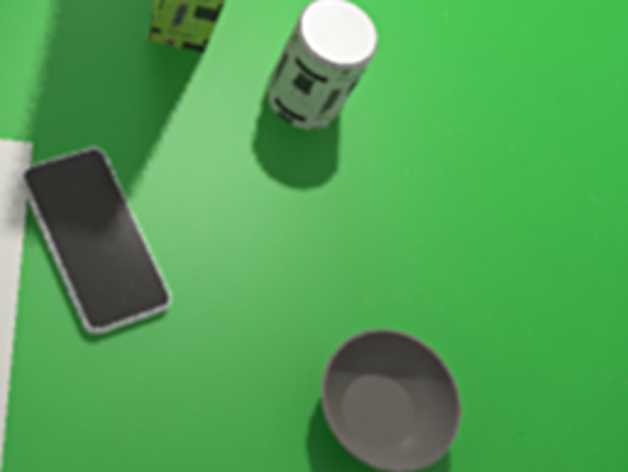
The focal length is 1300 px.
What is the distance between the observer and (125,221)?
1093 mm

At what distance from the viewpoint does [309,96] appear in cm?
114.9

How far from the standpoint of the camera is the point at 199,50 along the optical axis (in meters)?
1.199

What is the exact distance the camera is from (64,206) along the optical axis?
1.083 meters

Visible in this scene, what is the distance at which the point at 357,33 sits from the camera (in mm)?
1126

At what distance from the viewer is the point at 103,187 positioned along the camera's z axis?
1.101 m

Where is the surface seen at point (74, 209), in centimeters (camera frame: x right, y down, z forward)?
(-20.0, -2.3, 108.4)

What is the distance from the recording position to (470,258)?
46.89 inches

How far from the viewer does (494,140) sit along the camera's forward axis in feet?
4.130

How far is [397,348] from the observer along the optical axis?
1.103 m
